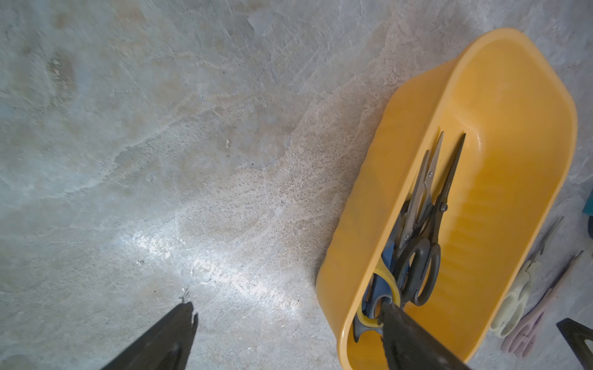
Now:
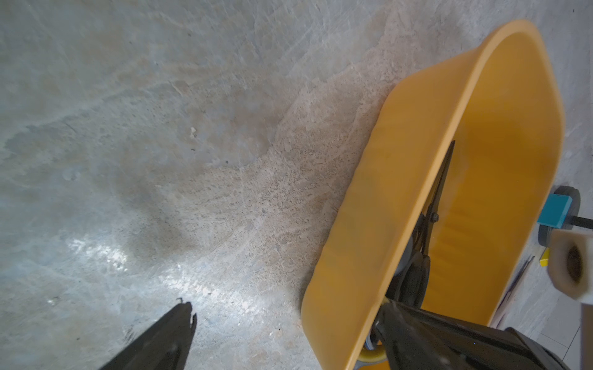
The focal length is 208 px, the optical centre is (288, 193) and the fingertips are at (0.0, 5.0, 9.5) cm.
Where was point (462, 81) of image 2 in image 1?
[440, 88]
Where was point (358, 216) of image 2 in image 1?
[360, 205]
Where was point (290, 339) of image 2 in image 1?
[308, 310]
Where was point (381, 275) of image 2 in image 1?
[370, 258]
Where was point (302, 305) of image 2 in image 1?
[317, 282]
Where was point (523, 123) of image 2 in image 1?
[532, 113]
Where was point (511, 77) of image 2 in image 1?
[509, 73]
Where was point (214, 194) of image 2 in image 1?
[243, 189]
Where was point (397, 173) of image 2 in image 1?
[389, 167]
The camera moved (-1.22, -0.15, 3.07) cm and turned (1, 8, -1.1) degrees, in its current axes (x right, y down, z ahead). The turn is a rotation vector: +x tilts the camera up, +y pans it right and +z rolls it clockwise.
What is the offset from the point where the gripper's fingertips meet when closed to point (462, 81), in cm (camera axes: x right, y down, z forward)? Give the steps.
Match in image 1: (440, 88)
Lens distortion: small
Corrected for the turn = (440, 88) rotated by (-1, -8, 1.1) degrees = (400, 104)
Parallax in x = 400 - 462 = -62 px
Pixels from centre = 400 - 288 = 112 px
Depth = (focal length · move right - pixels from centre · move ahead) / parallax = (208 · (-1.22) - 112 · 3.07) / (-62) = (-253.76 - 343.84) / (-62) = -597.6 / (-62) = 9.6 cm
Right of the camera ≈ 8.1 cm
Down from the camera ≈ -4.9 cm
Offset = (right, down, depth) - fingertips = (8.1, -4.9, 9.6) - (0.0, 5.0, 9.5) = (8.1, -9.9, 0.1) cm
Would closing now pinch that exact spot? no
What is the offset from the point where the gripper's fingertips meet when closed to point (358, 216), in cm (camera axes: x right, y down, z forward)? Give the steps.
Match in image 1: (360, 205)
Lens distortion: small
Corrected for the turn = (360, 205) rotated by (-1, -8, 1.1) degrees = (329, 209)
Parallax in x = 329 - 358 = -29 px
Pixels from centre = 329 - 288 = 41 px
Depth = (focal length · move right - pixels from centre · move ahead) / parallax = (208 · (-1.22) - 41 · 3.07) / (-29) = (-253.76 - 125.87) / (-29) = -379.63 / (-29) = 13.1 cm
Right of the camera = (x - centre x) · depth / focal length = (358 - 288) · 13.1 / 208 = 4.4 cm
Down from the camera = (y - centre y) · depth / focal length = (216 - 193) · 13.1 / 208 = 1.4 cm
Offset = (right, down, depth) - fingertips = (4.4, 1.4, 13.1) - (0.0, 5.0, 9.5) = (4.4, -3.6, 3.6) cm
Would closing now pinch that exact spot? no
